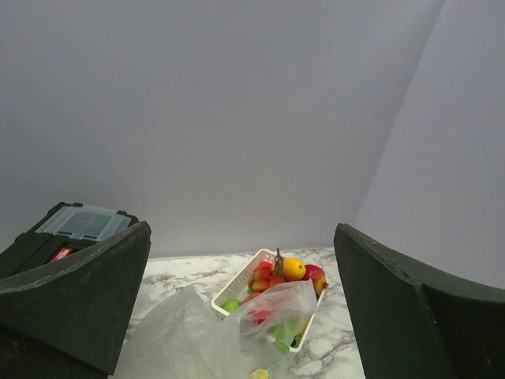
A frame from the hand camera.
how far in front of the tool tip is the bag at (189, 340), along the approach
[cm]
About 3.1 cm, forward only.

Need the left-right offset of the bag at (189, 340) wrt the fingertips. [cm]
My estimate is 8.1 cm left.

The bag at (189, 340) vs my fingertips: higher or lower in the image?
In the image, the bag at (189, 340) appears lower than the fingertips.

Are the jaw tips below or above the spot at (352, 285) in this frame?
The jaw tips appear above the spot at (352, 285) in the frame.

